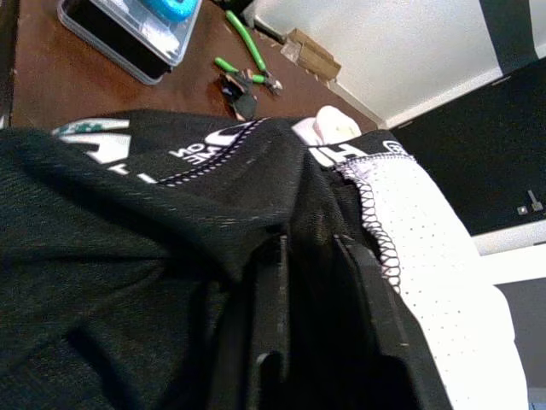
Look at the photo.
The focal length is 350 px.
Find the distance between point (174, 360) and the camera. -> 8.4 centimetres.
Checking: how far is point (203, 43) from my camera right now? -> 34.9 centimetres.
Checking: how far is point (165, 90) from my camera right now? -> 29.0 centimetres.
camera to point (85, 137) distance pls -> 11.7 centimetres.
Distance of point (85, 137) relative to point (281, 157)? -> 6.8 centimetres.
